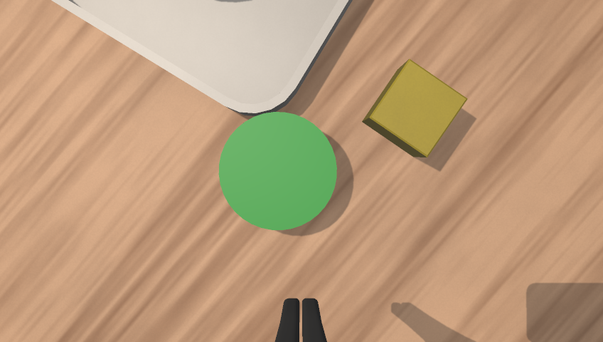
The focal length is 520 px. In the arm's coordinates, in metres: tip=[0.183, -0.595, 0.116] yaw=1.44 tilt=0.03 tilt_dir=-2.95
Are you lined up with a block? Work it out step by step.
Block: at (414, 110)
Spot straight below the gripper: (302, 238)
Gap right in the image ≈ 0.048 m
Gap up in the image ≈ 0.061 m
Image right, in the arm's axes = (cos(yaw), sin(yaw)) = (cos(1.44), sin(1.44)) = (0.130, 0.991)
Image up, in the arm's axes = (-sin(yaw), cos(yaw)) = (-0.991, 0.130)
Move = gap right * image right + gap up * image up = 0.048 * (0.130, 0.991) + 0.061 * (-0.991, 0.130) = (-0.054, 0.055) m
New position = tip + move = (0.183, -0.595) + (-0.054, 0.055) = (0.129, -0.540) m
Distance to move = sqrt((-0.054)^2 + 0.055^2) = 0.077 m
Lined up (within 0.02 m)? 0.077 >= 0.02, so no
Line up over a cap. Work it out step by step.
Cap: at (277, 171)
Spot straight below the gripper: (302, 238)
Gap right in the image ≈ -0.012 m
Gap up in the image ≈ 0.034 m
Image right, in the arm's axes = (cos(yaw), sin(yaw)) = (cos(1.44), sin(1.44)) = (0.130, 0.991)
Image up, in the arm's axes = (-sin(yaw), cos(yaw)) = (-0.991, 0.130)
Move = gap right * image right + gap up * image up = -0.012 * (0.130, 0.991) + 0.034 * (-0.991, 0.130) = (-0.035, -0.007) m
New position = tip + move = (0.183, -0.595) + (-0.035, -0.007) = (0.148, -0.602) m
Distance to move = sqrt((-0.035)^2 + (-0.007)^2) = 0.036 m
Lined up before moving (within 0.02 m)? 0.036 >= 0.02, so no
